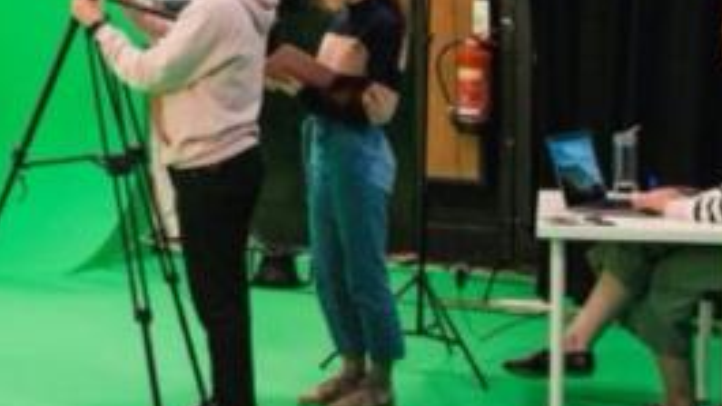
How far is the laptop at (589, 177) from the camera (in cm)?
441.4
